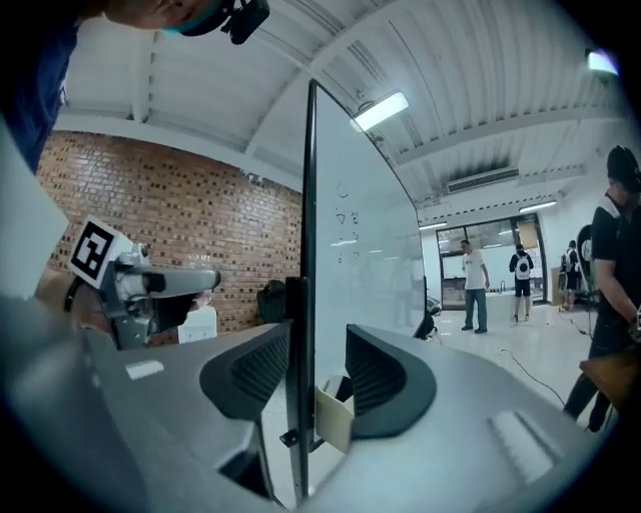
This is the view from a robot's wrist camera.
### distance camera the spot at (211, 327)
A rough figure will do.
0.91 m

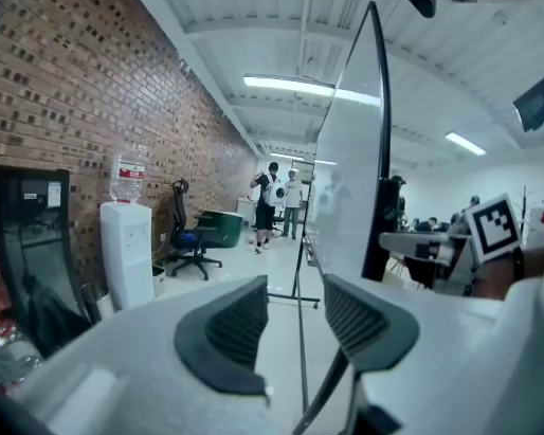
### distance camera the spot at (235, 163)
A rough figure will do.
3.57 m

